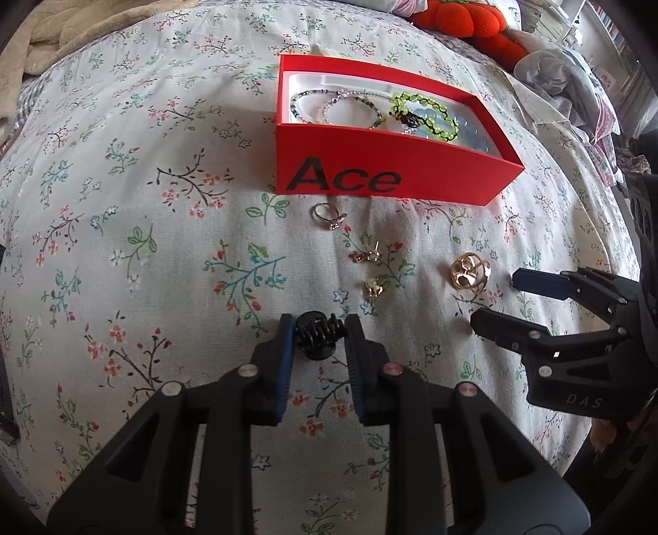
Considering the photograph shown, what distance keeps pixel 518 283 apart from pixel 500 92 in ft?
1.55

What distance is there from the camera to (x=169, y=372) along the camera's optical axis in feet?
0.34

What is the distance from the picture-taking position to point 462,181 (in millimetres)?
152

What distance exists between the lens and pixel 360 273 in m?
0.15

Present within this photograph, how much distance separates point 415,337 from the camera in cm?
13.4

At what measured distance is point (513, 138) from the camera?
264mm

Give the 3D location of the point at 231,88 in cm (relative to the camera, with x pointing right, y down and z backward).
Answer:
(-7.9, -15.7, -18.5)

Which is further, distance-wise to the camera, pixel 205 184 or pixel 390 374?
pixel 205 184

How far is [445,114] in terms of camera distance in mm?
151

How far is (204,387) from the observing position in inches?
2.89

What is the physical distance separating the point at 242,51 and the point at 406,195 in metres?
0.31

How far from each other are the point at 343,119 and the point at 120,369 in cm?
20.3

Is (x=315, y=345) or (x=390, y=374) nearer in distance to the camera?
(x=390, y=374)

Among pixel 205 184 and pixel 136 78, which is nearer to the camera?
pixel 205 184

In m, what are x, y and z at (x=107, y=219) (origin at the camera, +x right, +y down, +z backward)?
(-0.137, -0.026, -0.121)

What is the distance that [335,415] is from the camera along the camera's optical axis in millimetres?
109

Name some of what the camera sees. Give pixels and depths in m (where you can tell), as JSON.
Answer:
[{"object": "smooth matt red cardboard box", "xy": [432, 177], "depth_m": 0.150}, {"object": "flowered bedspread", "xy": [123, 247], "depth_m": 0.121}, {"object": "ring", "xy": [329, 214]}]

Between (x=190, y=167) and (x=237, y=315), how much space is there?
105mm
